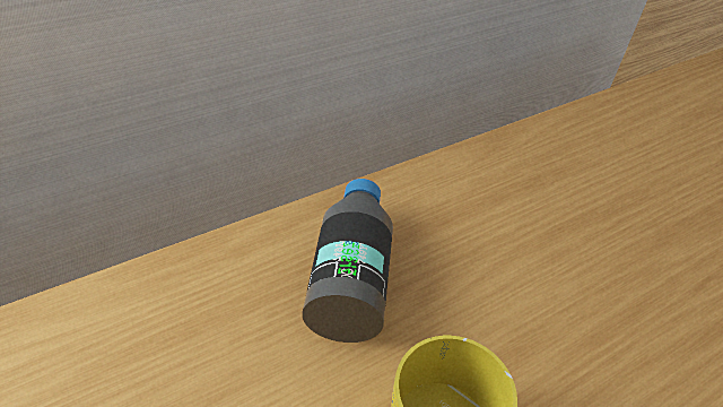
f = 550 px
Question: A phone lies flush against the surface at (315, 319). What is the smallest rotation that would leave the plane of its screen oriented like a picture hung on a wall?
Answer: 0°

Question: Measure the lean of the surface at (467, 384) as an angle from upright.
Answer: 4°

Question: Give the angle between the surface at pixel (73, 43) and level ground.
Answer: 90°

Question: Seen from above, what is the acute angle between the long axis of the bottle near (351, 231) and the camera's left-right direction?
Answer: 84°

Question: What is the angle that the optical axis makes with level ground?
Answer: 45°

